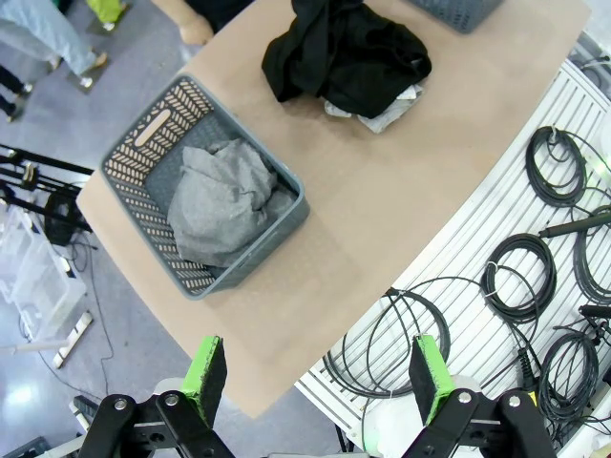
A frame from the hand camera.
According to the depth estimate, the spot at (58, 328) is 5.3 feet from the camera.
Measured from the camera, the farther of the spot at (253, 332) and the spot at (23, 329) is the spot at (23, 329).
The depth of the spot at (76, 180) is 5.7 feet.
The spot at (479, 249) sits 2.1 feet from the camera.
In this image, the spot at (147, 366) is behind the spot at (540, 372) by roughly 3.1 feet.
